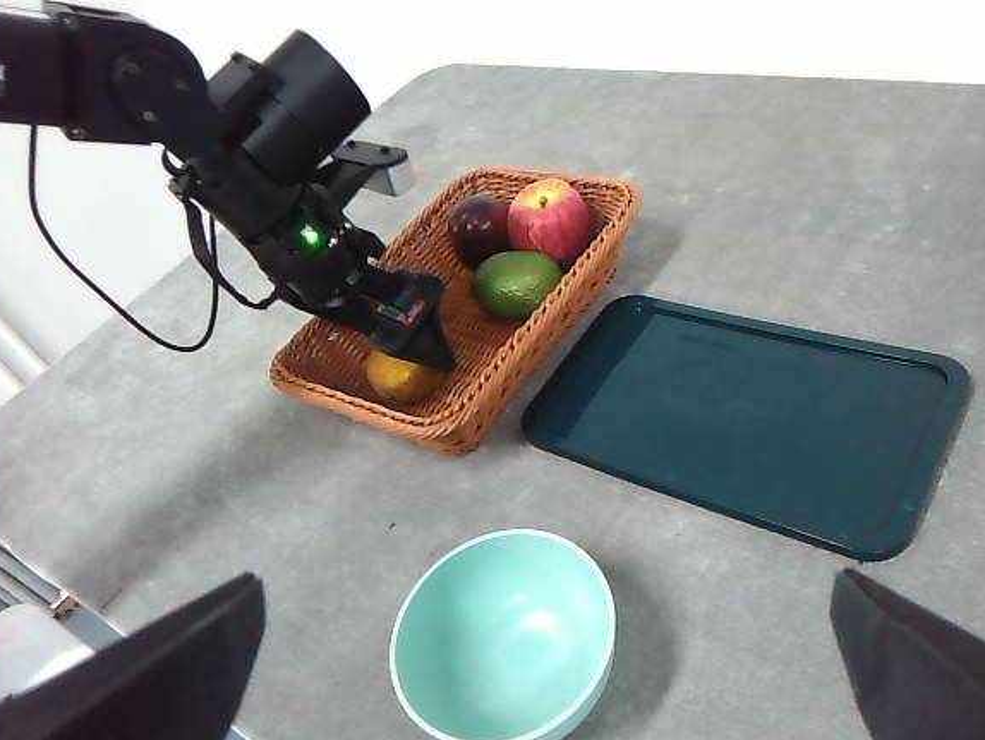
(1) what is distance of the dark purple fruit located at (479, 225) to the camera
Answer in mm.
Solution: 642 mm.
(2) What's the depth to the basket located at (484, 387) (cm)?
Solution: 51.8 cm.
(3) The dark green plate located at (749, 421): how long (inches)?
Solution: 10.7 in.
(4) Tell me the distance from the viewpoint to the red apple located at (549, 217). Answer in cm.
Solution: 60.9 cm.
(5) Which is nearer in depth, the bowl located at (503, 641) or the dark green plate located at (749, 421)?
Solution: The bowl.
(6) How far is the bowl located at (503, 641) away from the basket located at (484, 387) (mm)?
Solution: 166 mm.
